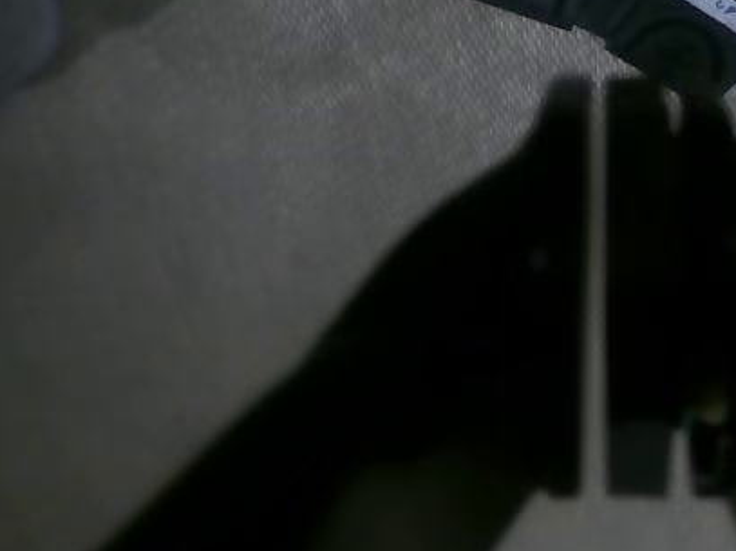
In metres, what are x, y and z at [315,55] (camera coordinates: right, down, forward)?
(-0.037, -0.170, 0.777)

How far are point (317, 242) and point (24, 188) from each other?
0.844 ft

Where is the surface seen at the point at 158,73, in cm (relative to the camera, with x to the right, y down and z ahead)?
(-15.8, -16.1, 83.0)

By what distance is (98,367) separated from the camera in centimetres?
108.2

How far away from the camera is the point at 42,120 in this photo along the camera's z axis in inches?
35.05

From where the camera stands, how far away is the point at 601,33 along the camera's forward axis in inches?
26.41

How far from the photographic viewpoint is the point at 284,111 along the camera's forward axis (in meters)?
0.82

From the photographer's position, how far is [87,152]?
903 millimetres

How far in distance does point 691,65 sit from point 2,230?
0.64 m

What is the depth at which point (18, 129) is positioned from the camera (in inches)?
35.79

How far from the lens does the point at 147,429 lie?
1.13m

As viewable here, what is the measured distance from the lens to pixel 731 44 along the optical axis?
25.28 inches

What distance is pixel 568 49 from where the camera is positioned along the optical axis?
71.0 cm

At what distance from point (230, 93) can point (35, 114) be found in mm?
172

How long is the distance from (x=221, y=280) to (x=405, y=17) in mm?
332

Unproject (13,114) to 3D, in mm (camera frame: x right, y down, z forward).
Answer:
(-280, -136, 897)
